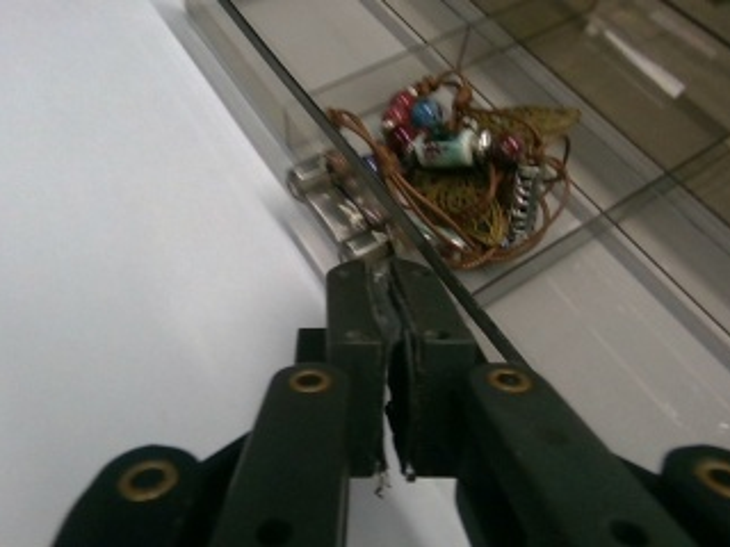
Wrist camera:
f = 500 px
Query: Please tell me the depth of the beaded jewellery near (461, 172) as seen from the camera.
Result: about 5.4 inches
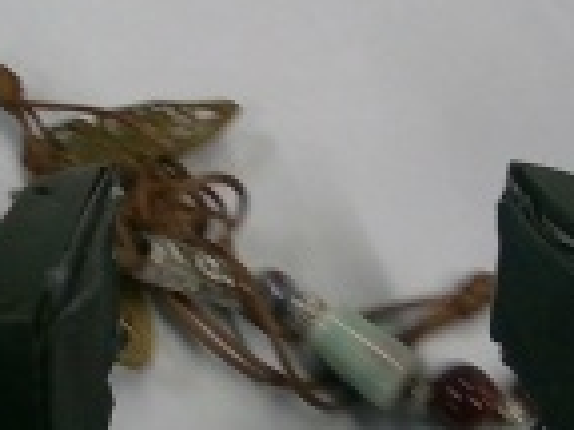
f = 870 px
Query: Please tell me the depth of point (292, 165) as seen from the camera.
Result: about 5.9 inches
